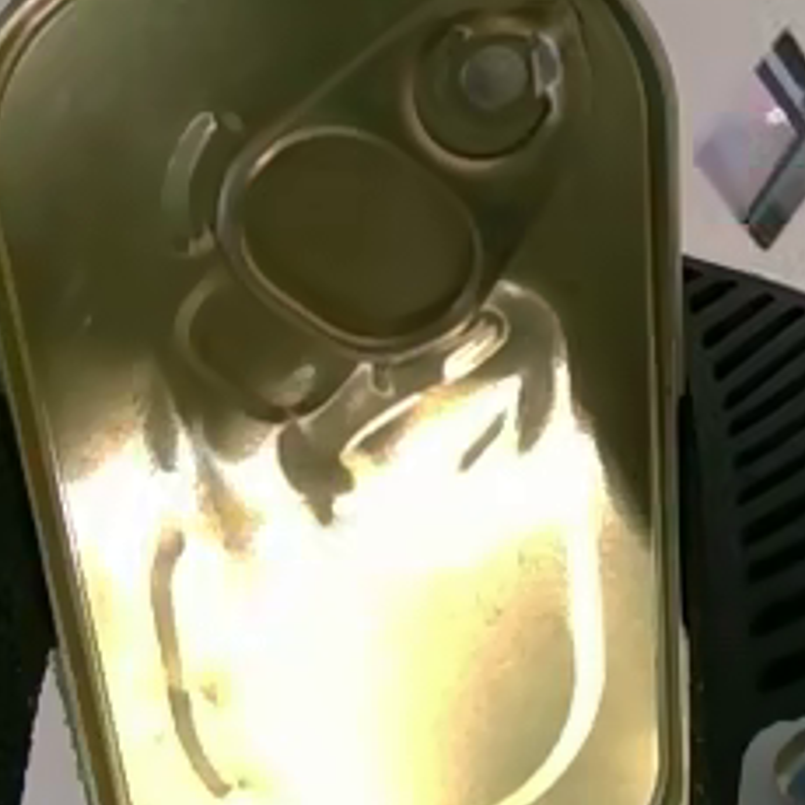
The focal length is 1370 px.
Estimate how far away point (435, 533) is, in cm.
11.3
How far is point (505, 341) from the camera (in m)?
0.110
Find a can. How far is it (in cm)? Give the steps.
Pixel: (316, 190)
Edges: (26, 469), (673, 399)
Size in the image = sqrt((673 - 26)^2 + (469 - 399)^2) = 651 px
Actual size ≈ 5.2 cm
Distance from the camera = focal length * actual size / size in the image = 1370 * 5.2 / 651 = 10.9 cm
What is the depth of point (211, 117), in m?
0.105
